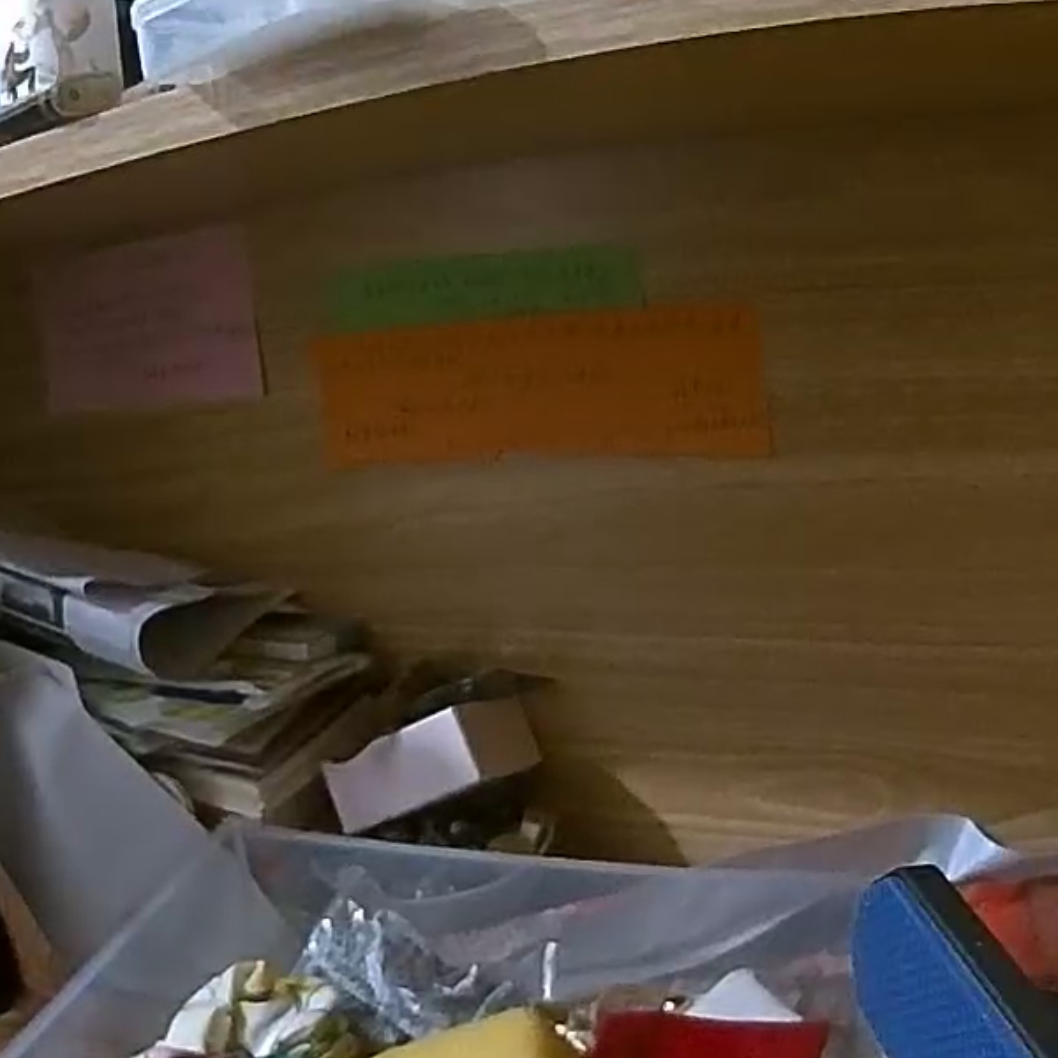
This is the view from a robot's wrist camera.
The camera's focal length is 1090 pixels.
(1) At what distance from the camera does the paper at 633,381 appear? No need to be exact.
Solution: The camera is 43 centimetres from the paper at 633,381.
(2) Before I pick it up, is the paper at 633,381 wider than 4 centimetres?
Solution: yes
